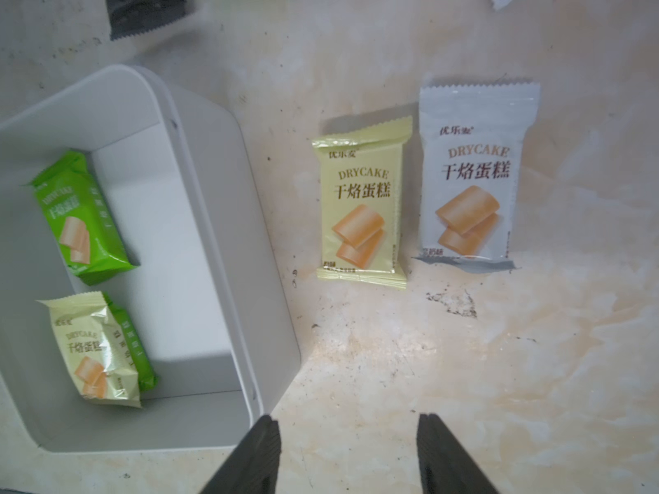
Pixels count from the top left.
Judging by eye, the pale yellow packet @ x=92, y=346 is 19.0 cm from the camera.
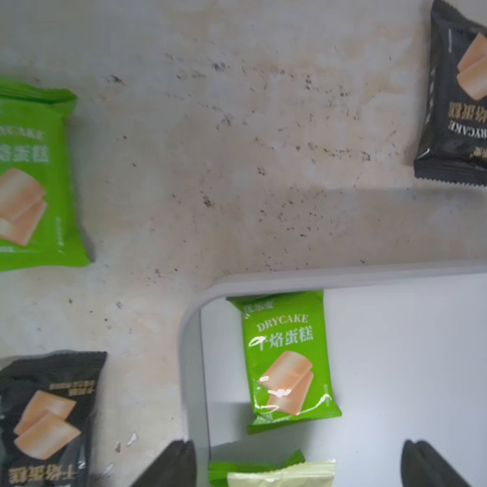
Judging by eye, the green packet @ x=287, y=359 is 15.0 cm from the camera.
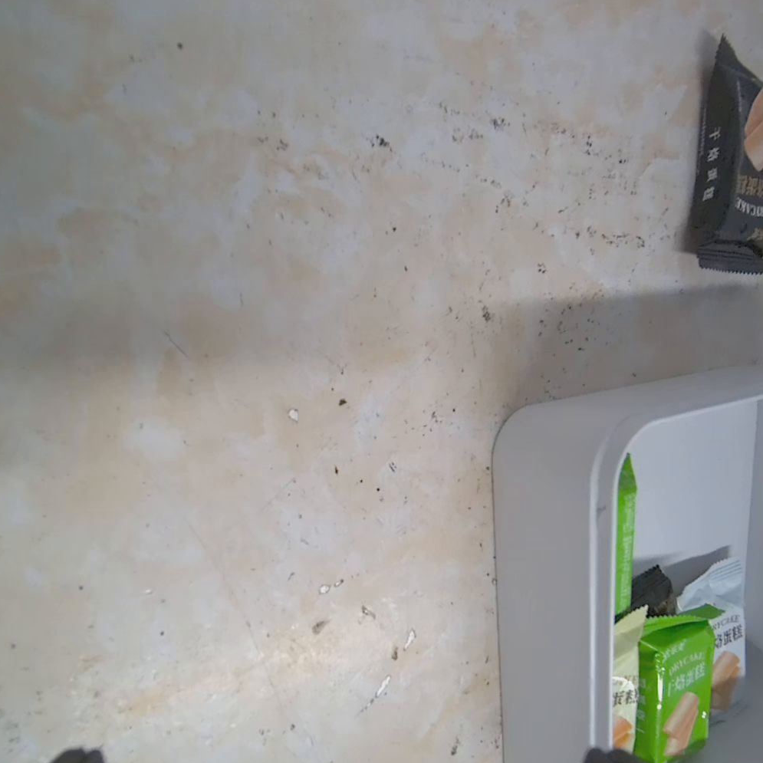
Judging by eye, the dark packet @ x=650, y=586 is 25.7 cm from the camera.
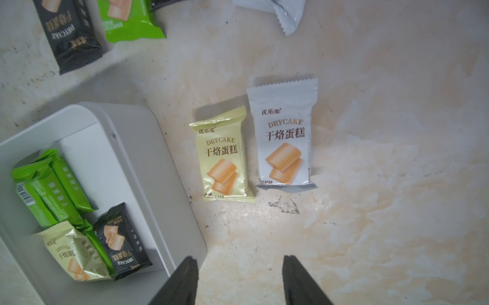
Judging by eye, the white cookie @ x=284, y=139 is 14.2 cm from the camera.
